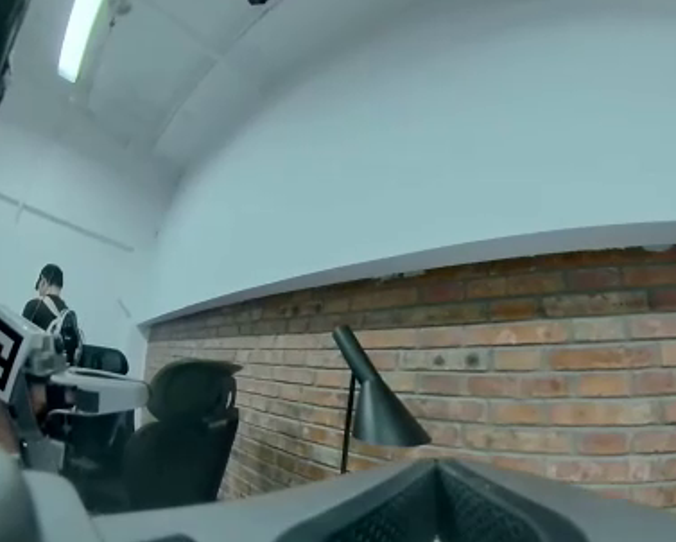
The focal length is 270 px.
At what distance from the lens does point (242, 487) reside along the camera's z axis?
3.065 ft

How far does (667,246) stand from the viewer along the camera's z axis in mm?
308

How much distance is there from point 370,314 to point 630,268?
679 mm

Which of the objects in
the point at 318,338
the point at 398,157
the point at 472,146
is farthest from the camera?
the point at 318,338

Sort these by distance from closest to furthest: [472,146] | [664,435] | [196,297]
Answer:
1. [664,435]
2. [472,146]
3. [196,297]

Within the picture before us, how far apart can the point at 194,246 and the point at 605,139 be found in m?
1.982

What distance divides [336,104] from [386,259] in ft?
2.926

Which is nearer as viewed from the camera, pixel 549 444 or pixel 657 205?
pixel 657 205

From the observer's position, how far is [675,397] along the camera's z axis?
20.9 centimetres

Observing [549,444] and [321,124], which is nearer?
[549,444]

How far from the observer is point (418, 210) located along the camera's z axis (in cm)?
63.1

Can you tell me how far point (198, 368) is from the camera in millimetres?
682

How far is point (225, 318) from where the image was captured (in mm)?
1416

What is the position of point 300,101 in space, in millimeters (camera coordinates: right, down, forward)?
(-251, -933, 1507)

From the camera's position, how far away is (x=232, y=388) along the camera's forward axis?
2.466 ft

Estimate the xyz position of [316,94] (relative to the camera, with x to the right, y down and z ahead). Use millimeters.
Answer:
(-158, -916, 1401)

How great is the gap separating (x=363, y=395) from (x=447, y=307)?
0.306 m

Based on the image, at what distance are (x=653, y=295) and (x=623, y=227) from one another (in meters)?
0.180

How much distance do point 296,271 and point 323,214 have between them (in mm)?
193

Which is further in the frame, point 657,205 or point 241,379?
point 241,379

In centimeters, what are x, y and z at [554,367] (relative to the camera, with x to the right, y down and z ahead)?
(42.8, 18.5, 40.4)

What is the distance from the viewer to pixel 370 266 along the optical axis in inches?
27.70

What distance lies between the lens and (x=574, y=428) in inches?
12.93
